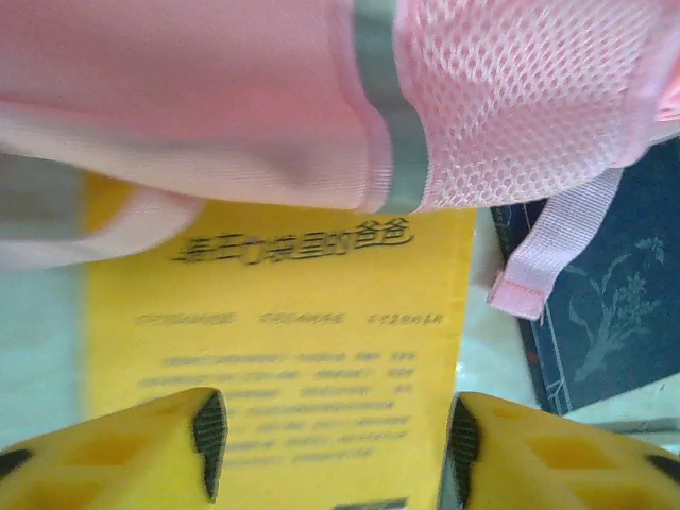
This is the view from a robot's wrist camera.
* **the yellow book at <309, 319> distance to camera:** 15.8 centimeters.
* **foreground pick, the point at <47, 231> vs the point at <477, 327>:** The point at <47, 231>.
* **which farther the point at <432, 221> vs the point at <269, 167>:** The point at <432, 221>.
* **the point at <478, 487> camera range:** 8.0 centimeters.
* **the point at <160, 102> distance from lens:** 8.1 centimeters.
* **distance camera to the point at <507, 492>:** 6.8 centimeters.
